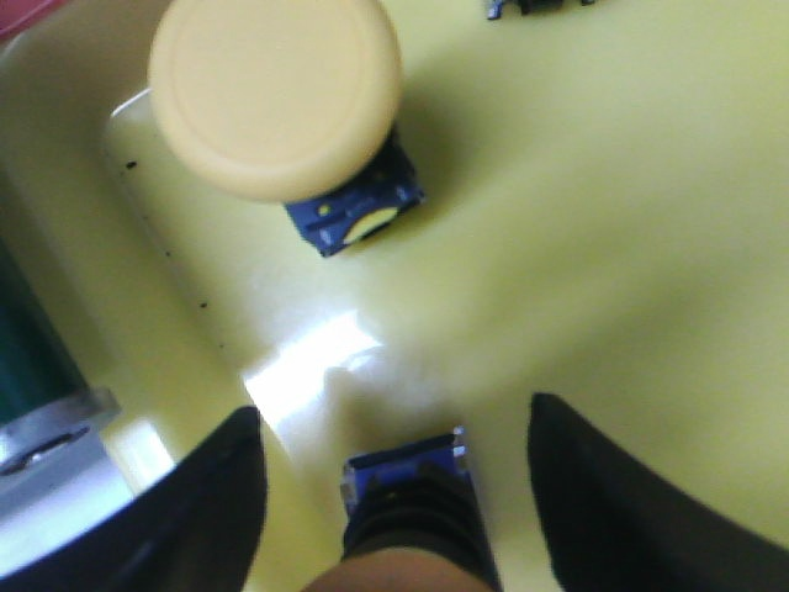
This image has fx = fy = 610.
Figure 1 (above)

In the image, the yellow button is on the left.
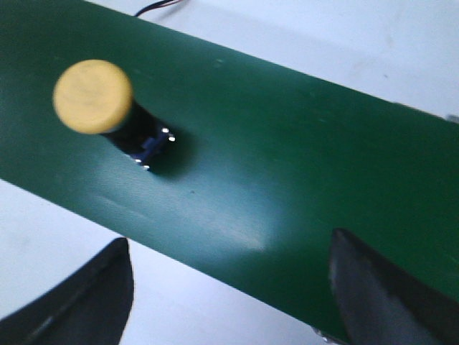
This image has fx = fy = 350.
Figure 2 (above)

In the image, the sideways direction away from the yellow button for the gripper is right.
